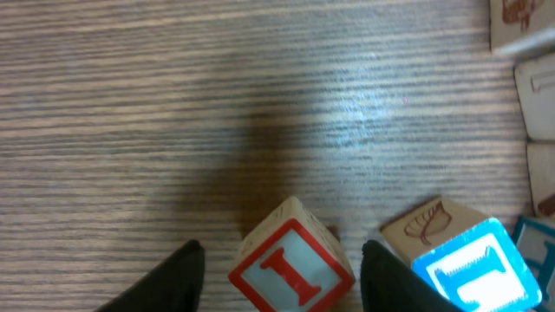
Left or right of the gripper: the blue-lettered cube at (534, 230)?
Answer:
right
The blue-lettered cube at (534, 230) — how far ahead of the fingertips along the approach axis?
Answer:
approx. 0.9 cm
